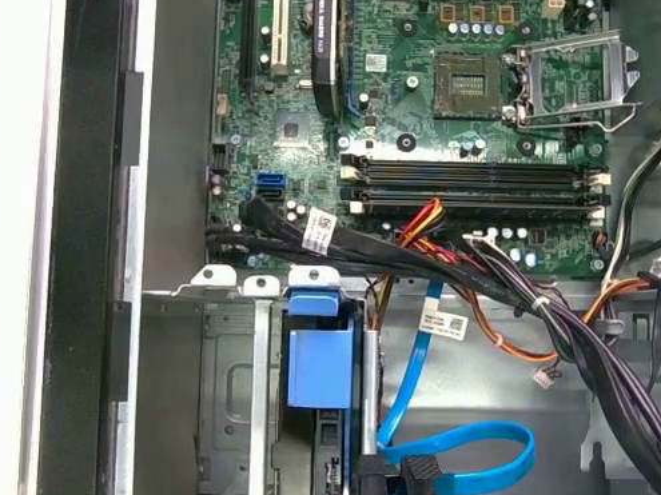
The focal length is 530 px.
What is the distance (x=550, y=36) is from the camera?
0.333 metres

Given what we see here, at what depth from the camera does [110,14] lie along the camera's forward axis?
0.179 metres

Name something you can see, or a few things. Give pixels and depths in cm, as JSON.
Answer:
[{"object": "blue latch", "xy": [311, 302], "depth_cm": 17.6}, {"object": "green motherboard", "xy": [470, 96], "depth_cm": 32.9}]

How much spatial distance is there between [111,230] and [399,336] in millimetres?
205

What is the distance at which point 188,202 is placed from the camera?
0.283 metres

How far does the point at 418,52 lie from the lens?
0.337 m

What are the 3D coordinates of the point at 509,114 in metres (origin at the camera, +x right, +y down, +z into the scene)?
(0.111, -0.083, 0.327)

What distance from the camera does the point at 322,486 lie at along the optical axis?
17.7cm

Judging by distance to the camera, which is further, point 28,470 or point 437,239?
point 28,470

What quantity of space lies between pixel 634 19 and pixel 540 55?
0.056 metres

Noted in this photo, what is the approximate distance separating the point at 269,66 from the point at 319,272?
19.7 cm

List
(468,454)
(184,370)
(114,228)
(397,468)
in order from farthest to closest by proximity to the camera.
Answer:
1. (468,454)
2. (184,370)
3. (114,228)
4. (397,468)

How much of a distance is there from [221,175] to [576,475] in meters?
0.289

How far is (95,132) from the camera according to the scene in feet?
0.570

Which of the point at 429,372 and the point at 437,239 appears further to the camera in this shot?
the point at 429,372

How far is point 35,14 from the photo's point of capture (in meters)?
0.372

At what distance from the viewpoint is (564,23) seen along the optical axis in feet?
1.091

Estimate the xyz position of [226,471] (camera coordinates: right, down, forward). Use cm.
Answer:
(-6.4, 13.8, 32.1)
